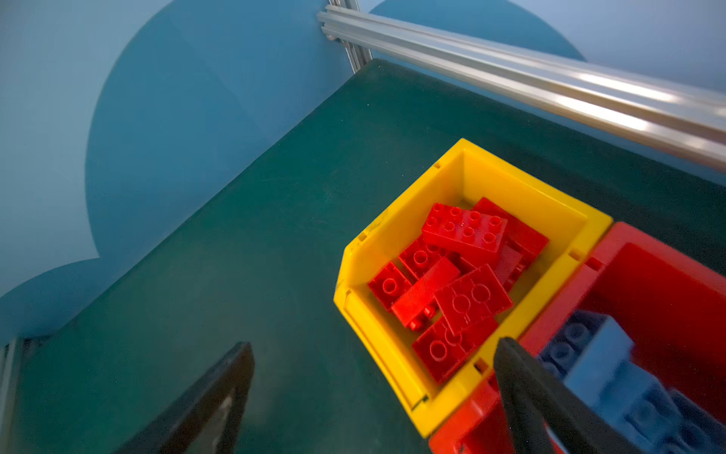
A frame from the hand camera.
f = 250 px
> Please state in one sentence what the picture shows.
The picture shows two adjacent bins of toy bricks, a yellow one with red bricks and a red one with blue bricks, on a dark green surface with a gripper in the foreground.
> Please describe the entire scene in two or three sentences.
A yellow bin holding red toy bricks sits on a dark green surface, beside a red bin containing blue toy bricks. A silver metal rail runs along the far edge of the surface, in front of light blue panels with darker blue curved shapes. Two dark, blurred gripper fingers extend into the view from the bottom edge.
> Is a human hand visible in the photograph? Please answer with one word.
No
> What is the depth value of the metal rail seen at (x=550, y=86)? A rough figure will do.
Approx. 24cm
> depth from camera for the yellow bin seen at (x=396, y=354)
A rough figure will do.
Approx. 20cm
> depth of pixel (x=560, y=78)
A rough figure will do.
Approx. 23cm
